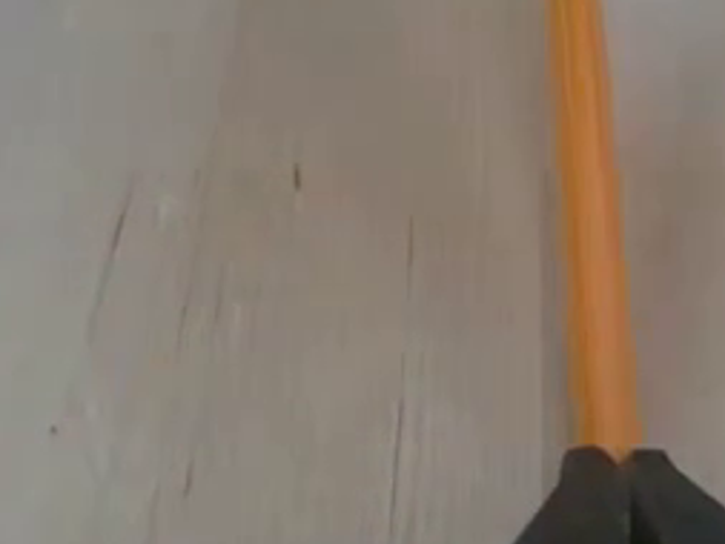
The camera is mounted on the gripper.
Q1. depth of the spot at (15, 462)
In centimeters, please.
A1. Estimated at 11.9 cm.

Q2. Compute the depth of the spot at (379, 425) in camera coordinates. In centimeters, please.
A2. That's 11.2 cm.

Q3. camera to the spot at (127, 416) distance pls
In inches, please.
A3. 4.7 in.

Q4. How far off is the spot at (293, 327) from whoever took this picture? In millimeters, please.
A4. Close to 122 mm.

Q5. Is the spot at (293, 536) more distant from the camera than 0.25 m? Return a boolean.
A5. false

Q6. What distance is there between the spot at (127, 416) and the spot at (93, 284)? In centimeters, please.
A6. approx 2.0 cm

